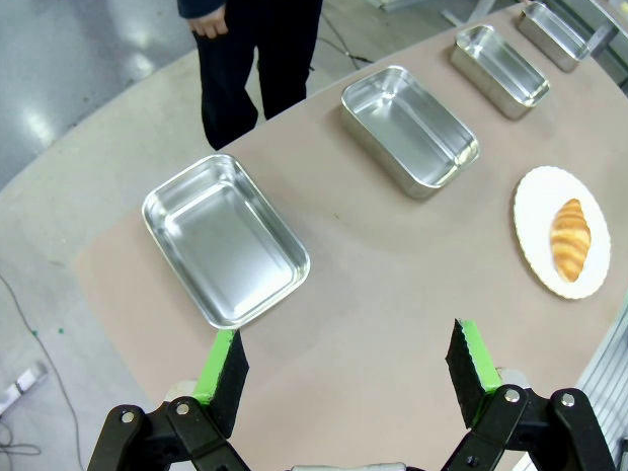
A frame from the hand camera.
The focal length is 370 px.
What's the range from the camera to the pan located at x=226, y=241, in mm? 435 millimeters.
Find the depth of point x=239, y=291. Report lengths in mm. 420 millimeters.
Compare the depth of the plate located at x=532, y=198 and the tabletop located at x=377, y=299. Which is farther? The plate.
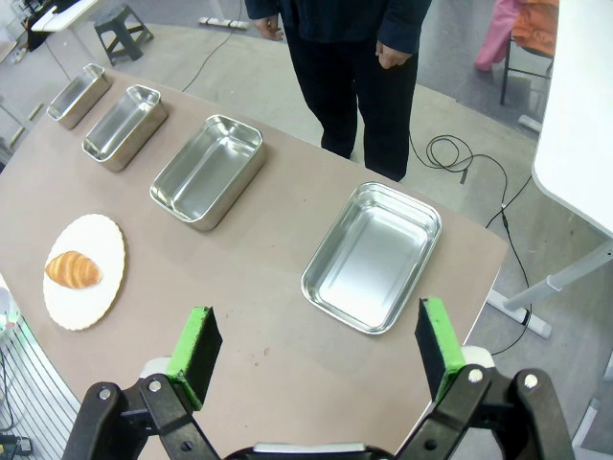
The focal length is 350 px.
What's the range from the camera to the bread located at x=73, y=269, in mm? 507 millimeters.
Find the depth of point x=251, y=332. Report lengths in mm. 462 millimeters.
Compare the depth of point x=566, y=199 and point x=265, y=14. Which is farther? Point x=265, y=14.
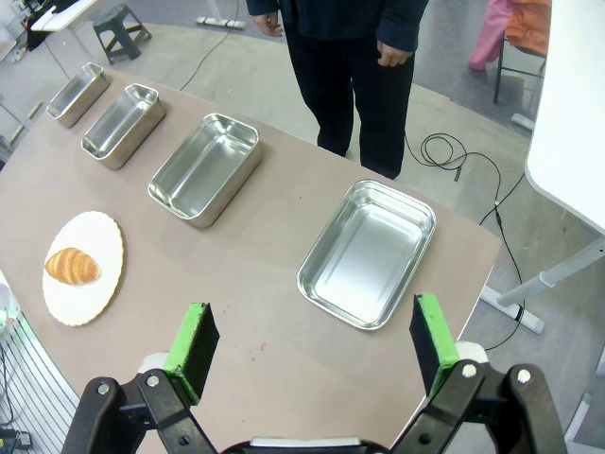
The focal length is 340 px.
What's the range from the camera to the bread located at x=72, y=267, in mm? 507 millimeters.
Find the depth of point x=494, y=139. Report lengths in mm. 1491 millimeters.
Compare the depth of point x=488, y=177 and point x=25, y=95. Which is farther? Point x=25, y=95.
